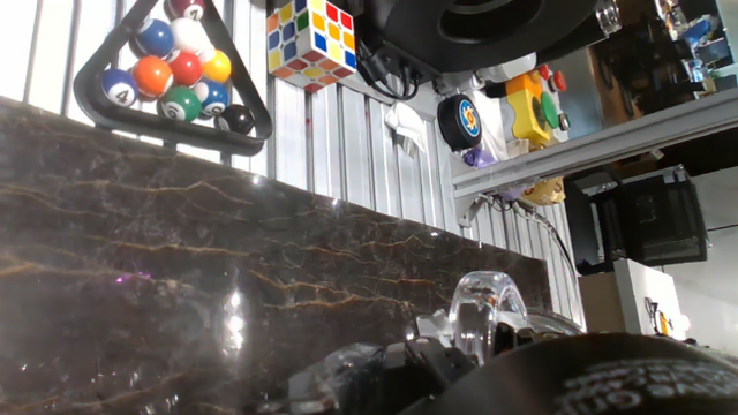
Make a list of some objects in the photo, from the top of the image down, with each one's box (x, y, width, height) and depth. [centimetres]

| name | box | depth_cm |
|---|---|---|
| rubik's cube | [266, 0, 90, 92] | 42.3 |
| black triangle rack | [74, 0, 199, 156] | 31.6 |
| billiard ball | [170, 17, 42, 37] | 37.0 |
| billiard ball | [135, 18, 39, 40] | 34.7 |
| billiard ball | [198, 48, 34, 35] | 38.1 |
| billiard ball | [167, 50, 36, 36] | 36.1 |
| billiard ball | [133, 56, 40, 42] | 33.8 |
| billiard ball | [101, 69, 37, 38] | 31.7 |
| billiard ball | [194, 80, 35, 36] | 37.3 |
| billiard ball | [160, 86, 42, 36] | 35.2 |
| white cloth | [384, 103, 44, 50] | 58.7 |
| billiard ball | [214, 105, 41, 30] | 38.8 |
| black monitor | [566, 167, 141, 107] | 272.3 |

